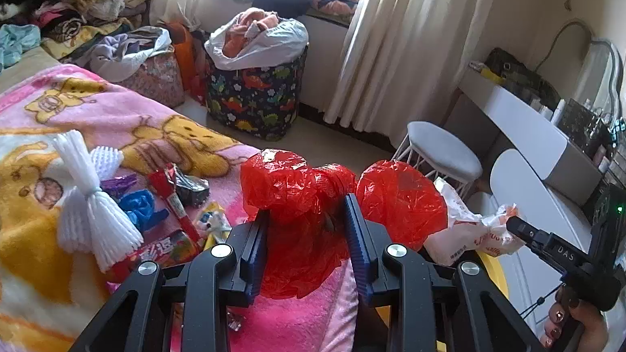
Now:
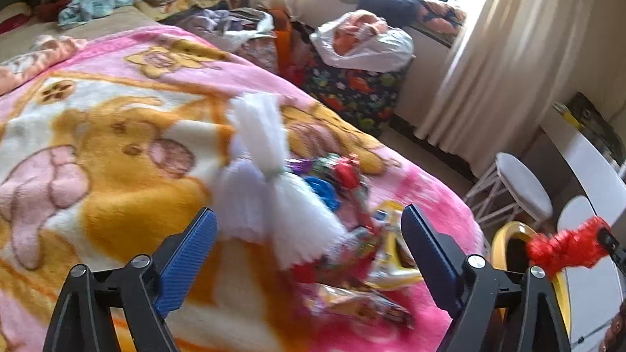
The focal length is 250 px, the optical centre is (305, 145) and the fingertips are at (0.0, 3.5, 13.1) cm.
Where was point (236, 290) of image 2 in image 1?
[84, 292]
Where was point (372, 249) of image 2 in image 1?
[192, 252]
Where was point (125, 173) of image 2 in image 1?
[20, 211]
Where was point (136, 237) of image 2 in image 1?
[26, 258]
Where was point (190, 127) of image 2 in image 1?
[59, 164]
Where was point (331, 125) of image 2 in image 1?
[176, 136]
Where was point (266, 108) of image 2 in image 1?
[73, 143]
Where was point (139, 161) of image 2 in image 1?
[27, 200]
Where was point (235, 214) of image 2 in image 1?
[66, 232]
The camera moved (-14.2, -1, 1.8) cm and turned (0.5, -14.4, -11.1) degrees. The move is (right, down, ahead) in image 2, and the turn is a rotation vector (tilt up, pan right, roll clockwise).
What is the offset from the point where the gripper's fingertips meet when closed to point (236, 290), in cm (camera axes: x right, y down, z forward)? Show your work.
Match in image 1: (84, 292)
Lens distortion: too large to triangulate
Depth: about 16.4 cm
Right of the camera: about -5.4 cm
Down from the camera: about 11.2 cm
Offset = (right, down, depth) - fingertips = (-5.4, 11.2, 16.4) - (0.0, 3.5, 13.1) = (-5.4, 7.7, 3.3) cm
Between the fingers? no
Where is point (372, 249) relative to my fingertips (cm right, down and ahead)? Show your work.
Match in image 1: (192, 252)
Lens distortion: too large to triangulate
Depth: about 22.4 cm
Right of the camera: about 6.5 cm
Down from the camera: about 10.3 cm
Offset = (right, down, depth) - fingertips = (6.5, 10.3, 22.4) - (0.0, 3.5, 13.1) = (6.5, 6.8, 9.3) cm
Between the fingers? no
